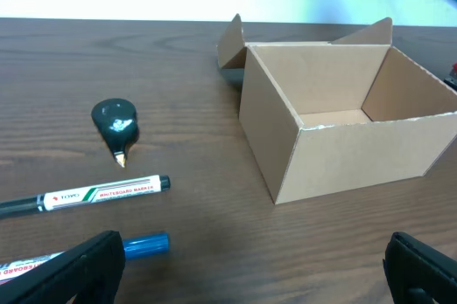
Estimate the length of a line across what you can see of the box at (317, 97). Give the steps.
Real span ≈ 21.6 cm
Opposite edges: (240, 112), (432, 75)
Apparent span = √((432 − 240)² + (112 − 75)²) = 196 px
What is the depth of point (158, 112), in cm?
35.1
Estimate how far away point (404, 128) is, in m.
0.25
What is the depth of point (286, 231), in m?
0.26
